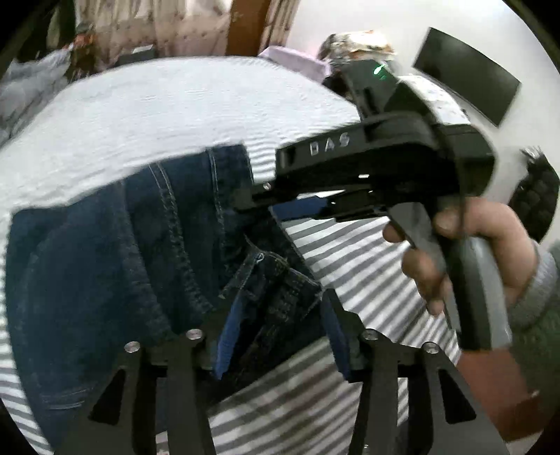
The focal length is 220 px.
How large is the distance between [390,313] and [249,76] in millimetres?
828

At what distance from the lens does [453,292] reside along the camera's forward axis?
0.267 ft

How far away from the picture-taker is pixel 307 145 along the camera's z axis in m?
0.087

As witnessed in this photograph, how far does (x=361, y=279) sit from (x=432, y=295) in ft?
0.462

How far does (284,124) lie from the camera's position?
411mm

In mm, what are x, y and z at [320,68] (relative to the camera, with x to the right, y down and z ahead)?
(382, -1583, 1555)

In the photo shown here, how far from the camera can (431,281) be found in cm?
9.2

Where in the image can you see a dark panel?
(465, 77)

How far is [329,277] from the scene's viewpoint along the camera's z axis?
0.225m

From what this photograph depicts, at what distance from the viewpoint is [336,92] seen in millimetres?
1598

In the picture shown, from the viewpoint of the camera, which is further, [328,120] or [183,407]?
[328,120]

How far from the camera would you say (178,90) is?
0.442 meters

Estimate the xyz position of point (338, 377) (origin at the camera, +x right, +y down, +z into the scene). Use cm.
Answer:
(5.4, 12.9, 16.2)

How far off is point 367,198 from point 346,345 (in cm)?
11.1

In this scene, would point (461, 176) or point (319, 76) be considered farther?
point (319, 76)

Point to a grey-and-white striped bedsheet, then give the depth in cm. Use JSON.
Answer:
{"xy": [174, 104], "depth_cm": 38.0}

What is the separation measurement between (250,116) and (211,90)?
199mm

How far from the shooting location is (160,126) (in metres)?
0.315

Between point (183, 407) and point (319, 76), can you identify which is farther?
point (319, 76)
